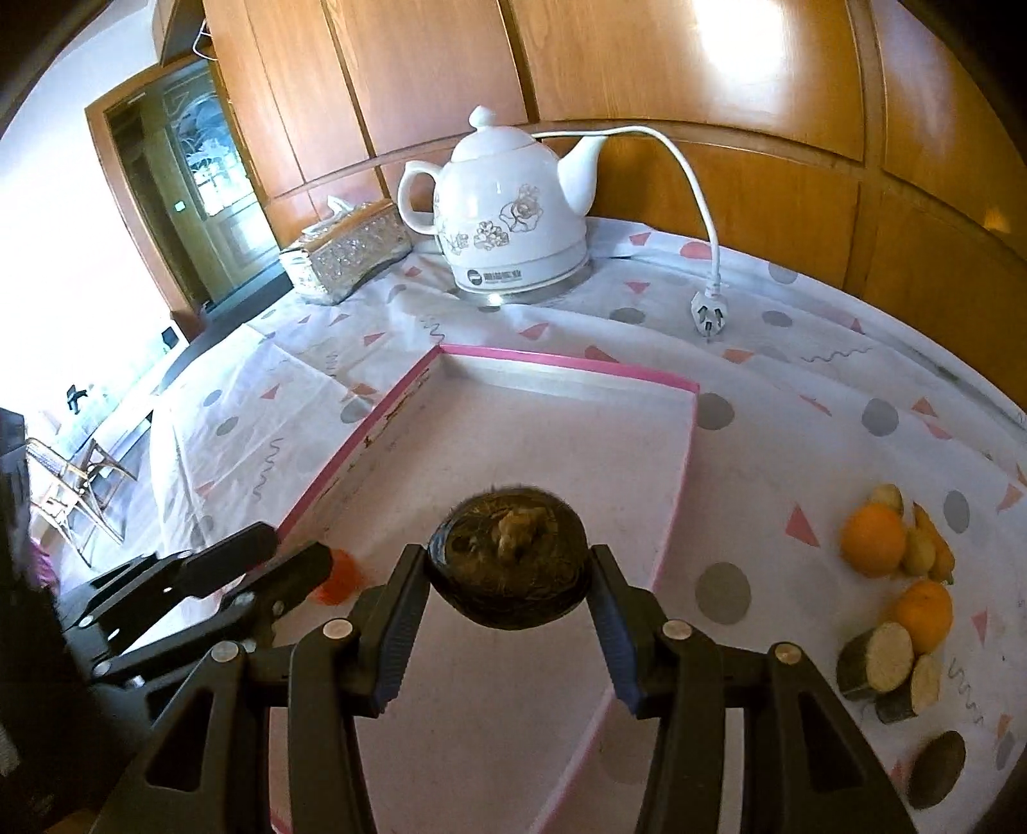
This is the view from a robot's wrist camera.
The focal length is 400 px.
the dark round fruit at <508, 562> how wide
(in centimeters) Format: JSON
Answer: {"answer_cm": 4.5}
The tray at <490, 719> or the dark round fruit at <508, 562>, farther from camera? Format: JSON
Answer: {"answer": "tray"}
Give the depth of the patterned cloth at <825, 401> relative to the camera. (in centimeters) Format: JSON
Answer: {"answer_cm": 20.2}
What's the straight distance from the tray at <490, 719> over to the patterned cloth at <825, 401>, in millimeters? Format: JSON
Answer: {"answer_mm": 275}
